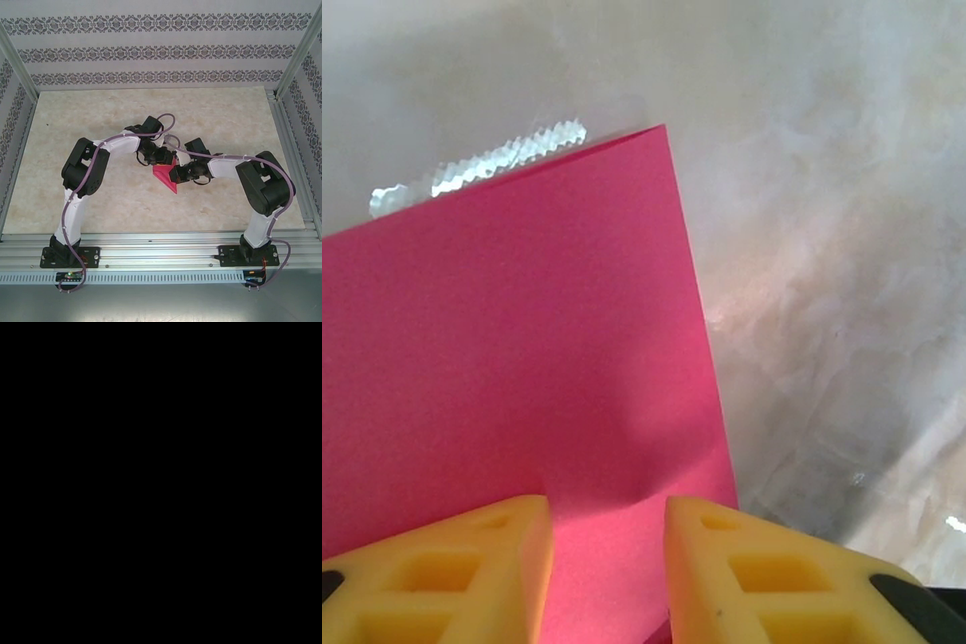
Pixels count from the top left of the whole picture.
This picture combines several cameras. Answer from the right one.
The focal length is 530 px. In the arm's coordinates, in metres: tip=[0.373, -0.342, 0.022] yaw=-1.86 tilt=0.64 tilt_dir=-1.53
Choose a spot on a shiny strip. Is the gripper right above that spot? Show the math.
Shiny strip: pixel (477, 167)
Spot straight below the gripper: (591, 507)
Gap right in the picture ≈ -0.019 m
Gap up in the picture ≈ 0.059 m
Picture right, in the arm's axes = (cos(yaw), sin(yaw)) = (cos(-1.86), sin(-1.86)) = (-0.285, -0.958)
Picture up, in the arm's axes = (-sin(yaw), cos(yaw)) = (0.958, -0.285)
Move = gap right * picture right + gap up * picture up = -0.019 * (-0.285, -0.958) + 0.059 * (0.958, -0.285) = (0.062, 0.001) m
Target = tip + move = (0.373, -0.342) + (0.062, 0.001) = (0.435, -0.341) m
Distance to move = sqrt(0.062^2 + 0.001^2) = 0.062 m
Lined up (within 0.02 m)? 0.062 >= 0.02, so no
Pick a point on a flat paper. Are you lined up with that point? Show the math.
Flat paper: pixel (450, 377)
Spot straight below the gripper: (591, 507)
Gap right in the picture ≈ -0.025 m
Gap up in the picture ≈ 0.030 m
Picture right, in the arm's axes = (cos(yaw), sin(yaw)) = (cos(-1.86), sin(-1.86)) = (-0.285, -0.958)
Picture up, in the arm's axes = (-sin(yaw), cos(yaw)) = (0.958, -0.285)
Move = gap right * picture right + gap up * picture up = -0.025 * (-0.285, -0.958) + 0.030 * (0.958, -0.285) = (0.036, 0.015) m
Target = tip + move = (0.373, -0.342) + (0.036, 0.015) = (0.409, -0.327) m
Distance to move = sqrt(0.036^2 + 0.015^2) = 0.039 m
Lined up (within 0.02 m)? 0.039 >= 0.02, so no
